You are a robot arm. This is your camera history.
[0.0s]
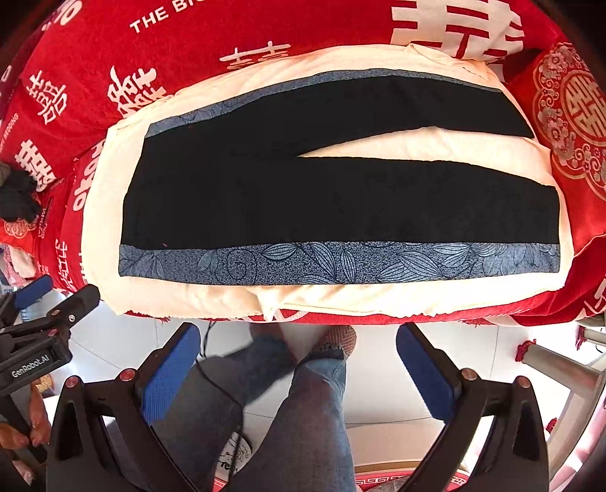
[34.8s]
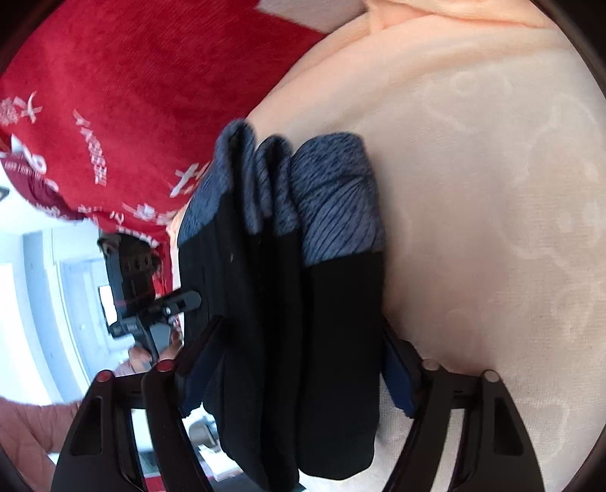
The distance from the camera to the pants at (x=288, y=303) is 4 in.
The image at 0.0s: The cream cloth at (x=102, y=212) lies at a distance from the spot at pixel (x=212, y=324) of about 24 in.
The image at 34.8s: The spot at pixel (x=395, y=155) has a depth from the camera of 4 in.
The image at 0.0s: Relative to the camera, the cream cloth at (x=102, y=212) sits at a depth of 17 in.
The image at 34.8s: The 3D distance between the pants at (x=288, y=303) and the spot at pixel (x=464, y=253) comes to 3 in.
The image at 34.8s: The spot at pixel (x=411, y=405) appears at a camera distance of 2 in.
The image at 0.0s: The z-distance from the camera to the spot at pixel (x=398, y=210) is 11 in.
